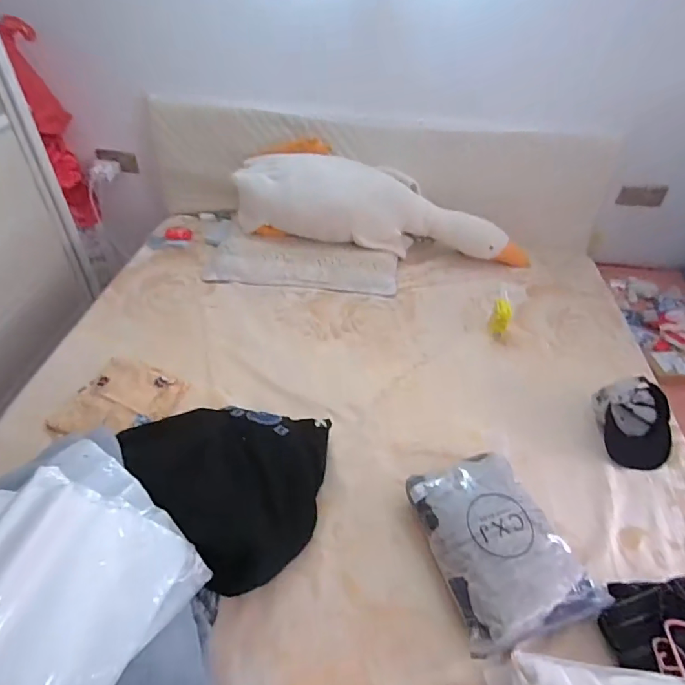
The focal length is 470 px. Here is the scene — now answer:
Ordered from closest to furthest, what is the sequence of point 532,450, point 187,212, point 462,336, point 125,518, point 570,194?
point 125,518
point 532,450
point 462,336
point 570,194
point 187,212

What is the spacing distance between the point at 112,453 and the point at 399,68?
2360 mm

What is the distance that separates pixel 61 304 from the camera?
6.486ft

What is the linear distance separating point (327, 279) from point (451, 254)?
1.677ft

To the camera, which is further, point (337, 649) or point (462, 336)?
point (462, 336)

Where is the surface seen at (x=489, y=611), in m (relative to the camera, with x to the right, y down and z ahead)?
(0.269, 0.493, 0.856)

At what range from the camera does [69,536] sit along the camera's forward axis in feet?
2.477

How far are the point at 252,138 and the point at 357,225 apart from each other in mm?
544

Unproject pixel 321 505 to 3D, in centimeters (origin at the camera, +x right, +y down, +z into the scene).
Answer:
(-4.8, 37.3, 107.0)

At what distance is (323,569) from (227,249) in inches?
46.54

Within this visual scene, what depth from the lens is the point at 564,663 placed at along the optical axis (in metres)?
0.747

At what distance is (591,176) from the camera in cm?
175.8

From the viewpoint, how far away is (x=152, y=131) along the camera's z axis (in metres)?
1.833

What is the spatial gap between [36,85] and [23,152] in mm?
246

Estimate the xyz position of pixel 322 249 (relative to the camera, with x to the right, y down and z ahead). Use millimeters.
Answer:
(-75, -341, 1718)

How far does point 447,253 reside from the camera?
5.970 feet

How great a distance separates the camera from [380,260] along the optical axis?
1.690 metres

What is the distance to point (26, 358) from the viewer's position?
72.75 inches

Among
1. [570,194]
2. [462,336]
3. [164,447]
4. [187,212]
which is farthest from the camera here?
[187,212]

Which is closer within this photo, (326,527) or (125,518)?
(125,518)

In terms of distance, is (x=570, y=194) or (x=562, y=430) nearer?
(x=562, y=430)

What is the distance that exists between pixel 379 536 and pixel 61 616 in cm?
59.7

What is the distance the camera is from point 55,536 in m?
0.748
